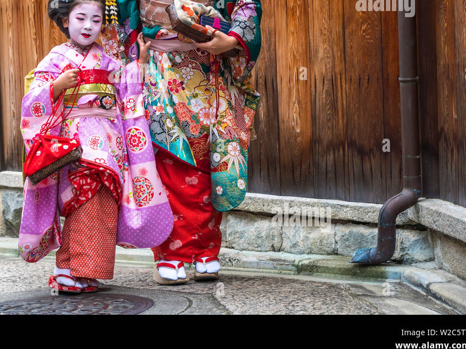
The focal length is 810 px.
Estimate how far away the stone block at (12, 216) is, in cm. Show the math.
Edges: (12, 189), (12, 237)
Physical size: about 39.6 cm
Size in the image = 237 - 189 = 48 px
Depth = focal length * physical size / size in the image = 810 * 39.6 / 48 = 668.2 cm
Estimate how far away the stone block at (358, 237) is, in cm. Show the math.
Edges: (334, 238), (376, 238)
Physical size: about 26.0 cm
Size in the image = 376 - 334 = 42 px
Depth = focal length * physical size / size in the image = 810 * 26.0 / 42 = 501.4 cm
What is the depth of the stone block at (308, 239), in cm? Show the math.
Edges: (282, 239), (334, 239)
Physical size: about 33.8 cm
Size in the image = 334 - 282 = 52 px
Depth = focal length * physical size / size in the image = 810 * 33.8 / 52 = 526.5 cm
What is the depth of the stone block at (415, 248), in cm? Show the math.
Edges: (392, 258), (434, 258)
Physical size: about 25.1 cm
Size in the image = 434 - 392 = 42 px
Depth = focal length * physical size / size in the image = 810 * 25.1 / 42 = 484.1 cm
